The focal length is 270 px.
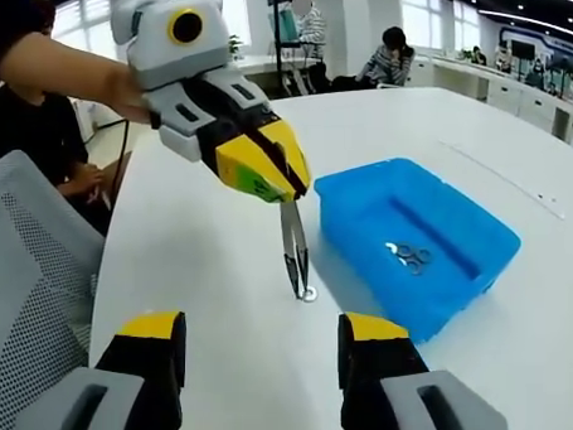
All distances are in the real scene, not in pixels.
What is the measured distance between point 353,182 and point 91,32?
16.283 feet

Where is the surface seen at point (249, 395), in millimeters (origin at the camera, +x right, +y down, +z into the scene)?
(-20, 115, 140)

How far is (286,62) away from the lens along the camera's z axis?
2000mm

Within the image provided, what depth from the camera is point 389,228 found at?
10.15 inches

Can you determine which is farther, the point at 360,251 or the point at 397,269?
the point at 360,251

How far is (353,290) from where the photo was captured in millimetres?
206

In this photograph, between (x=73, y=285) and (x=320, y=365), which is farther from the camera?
(x=73, y=285)

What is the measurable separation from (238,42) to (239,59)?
0.413 metres

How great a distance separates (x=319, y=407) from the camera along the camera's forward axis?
0.132 meters

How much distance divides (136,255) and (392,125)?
1.727 ft

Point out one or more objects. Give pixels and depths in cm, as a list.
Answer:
- single washer (307, 294): 20.6 cm

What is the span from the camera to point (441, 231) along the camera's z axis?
23.8 centimetres

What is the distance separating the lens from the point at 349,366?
7.8cm

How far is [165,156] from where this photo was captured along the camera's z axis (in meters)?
0.449

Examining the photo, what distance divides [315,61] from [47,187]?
7.986ft

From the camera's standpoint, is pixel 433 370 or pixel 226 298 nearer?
pixel 433 370

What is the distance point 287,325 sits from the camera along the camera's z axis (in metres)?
0.183

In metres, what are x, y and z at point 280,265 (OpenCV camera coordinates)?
(-0.005, 0.045, 0.233)
